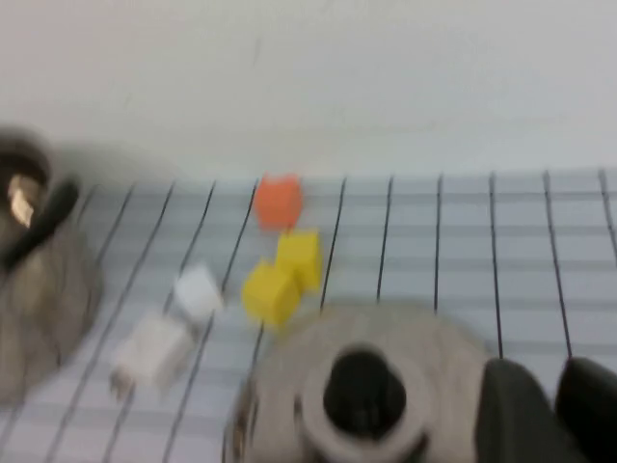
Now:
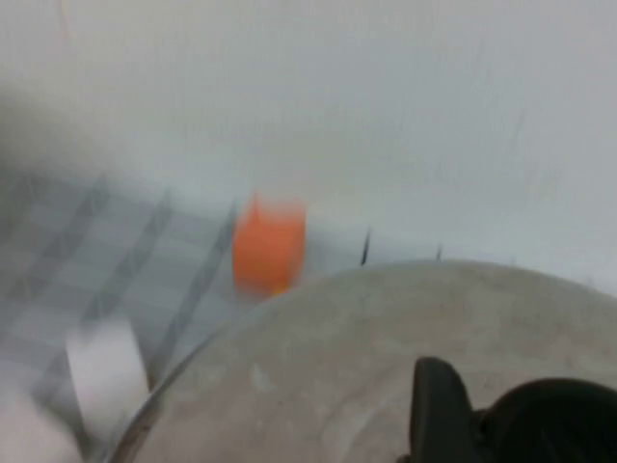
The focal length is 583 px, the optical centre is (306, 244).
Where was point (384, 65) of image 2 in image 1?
[314, 67]
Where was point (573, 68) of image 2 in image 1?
[428, 42]
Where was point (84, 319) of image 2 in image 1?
[177, 269]
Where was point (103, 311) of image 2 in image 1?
[187, 261]
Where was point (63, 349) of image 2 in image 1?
[170, 288]
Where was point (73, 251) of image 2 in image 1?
[158, 229]
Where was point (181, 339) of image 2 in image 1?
[236, 267]
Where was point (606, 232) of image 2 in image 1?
[491, 134]
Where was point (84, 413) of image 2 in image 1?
[192, 316]
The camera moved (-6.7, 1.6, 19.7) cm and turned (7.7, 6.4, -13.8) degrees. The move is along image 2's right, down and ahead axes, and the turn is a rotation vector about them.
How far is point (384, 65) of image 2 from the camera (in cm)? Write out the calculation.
In image 1: (314, 67)
Lens distortion: small
Corrected for the turn = (314, 67) rotated by (-7.7, -6.4, 13.8) degrees = (282, 148)
Parallax in x = 282 − 384 = -102 px
Pixels from centre = 282 − 306 = -24 px
Depth = (focal length × move right − pixels from centre × move ahead) / parallax = (583 × (-6.7) − (-24) × 19.7) / (-102) = (-3906.1 − (-472.8)) / (-102) = -3433.3 / (-102) = 33.7 cm
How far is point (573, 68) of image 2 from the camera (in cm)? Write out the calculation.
In image 1: (428, 42)
Lens distortion: small
Corrected for the turn = (428, 42) rotated by (-7.7, -6.4, 13.8) degrees = (392, 154)
Parallax in x = 392 − 573 = -181 px
Pixels from centre = 392 − 306 = 86 px
Depth = (focal length × move right − pixels from centre × move ahead) / parallax = (583 × (-6.7) − 86 × 19.7) / (-181) = (-3906.1 − 1694.2) / (-181) = -5600.3 / (-181) = 30.9 cm
